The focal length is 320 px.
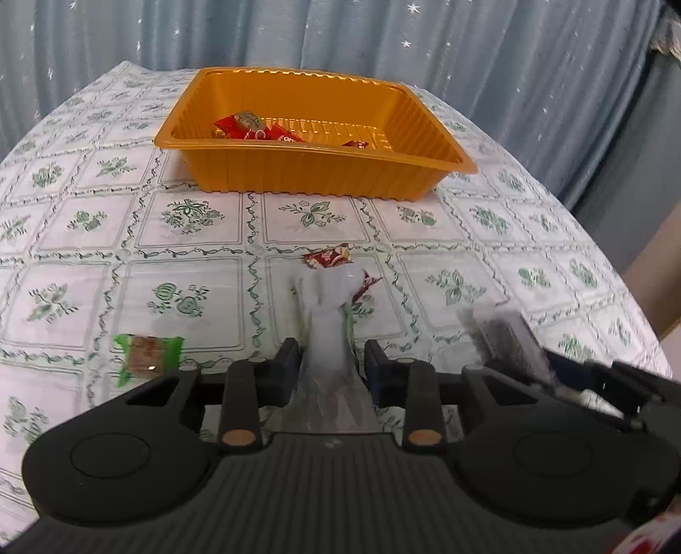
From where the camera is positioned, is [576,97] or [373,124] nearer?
[373,124]

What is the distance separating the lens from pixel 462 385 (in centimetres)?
8.7

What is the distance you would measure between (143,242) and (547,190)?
55.6 cm

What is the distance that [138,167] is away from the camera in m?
0.274

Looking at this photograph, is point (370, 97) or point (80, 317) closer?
point (80, 317)

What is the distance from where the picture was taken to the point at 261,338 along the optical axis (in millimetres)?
181

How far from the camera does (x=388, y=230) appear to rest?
27.3 cm

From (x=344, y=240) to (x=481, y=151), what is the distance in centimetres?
35.1

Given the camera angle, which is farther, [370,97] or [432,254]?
[370,97]

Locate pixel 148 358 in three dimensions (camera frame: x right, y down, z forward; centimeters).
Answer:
(-9.6, 4.7, 14.3)

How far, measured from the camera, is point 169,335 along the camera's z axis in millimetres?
169

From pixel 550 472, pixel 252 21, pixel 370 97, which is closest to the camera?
pixel 550 472

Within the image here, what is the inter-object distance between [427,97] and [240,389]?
0.741 m

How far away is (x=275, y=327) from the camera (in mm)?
188

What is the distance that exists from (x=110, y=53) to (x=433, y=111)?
2.491 feet

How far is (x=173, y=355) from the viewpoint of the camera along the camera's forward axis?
0.156 meters

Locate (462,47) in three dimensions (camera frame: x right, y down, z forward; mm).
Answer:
(382, -648, 702)

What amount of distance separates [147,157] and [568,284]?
473 millimetres

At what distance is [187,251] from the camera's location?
0.215 m

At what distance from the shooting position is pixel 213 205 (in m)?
0.255

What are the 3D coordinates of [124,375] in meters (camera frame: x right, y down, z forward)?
(-0.117, 0.060, 0.144)

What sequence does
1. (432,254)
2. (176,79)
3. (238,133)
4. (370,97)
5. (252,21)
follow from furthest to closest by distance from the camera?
(252,21) → (176,79) → (370,97) → (238,133) → (432,254)

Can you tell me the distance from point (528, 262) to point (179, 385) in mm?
322
